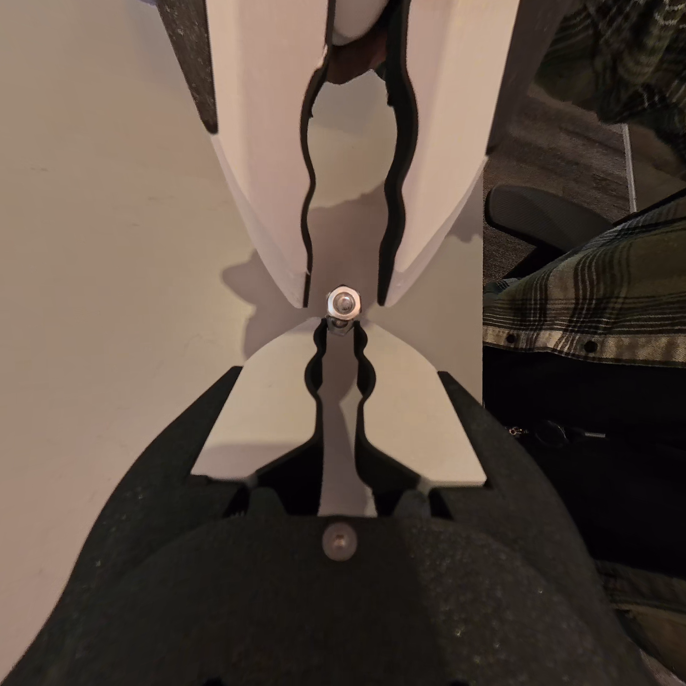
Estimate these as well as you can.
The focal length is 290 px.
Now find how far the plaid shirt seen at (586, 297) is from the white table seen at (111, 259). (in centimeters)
roughly 44.4 centimetres
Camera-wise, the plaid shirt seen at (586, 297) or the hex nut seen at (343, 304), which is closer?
the hex nut
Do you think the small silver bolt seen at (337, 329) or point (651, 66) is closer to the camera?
the small silver bolt seen at (337, 329)
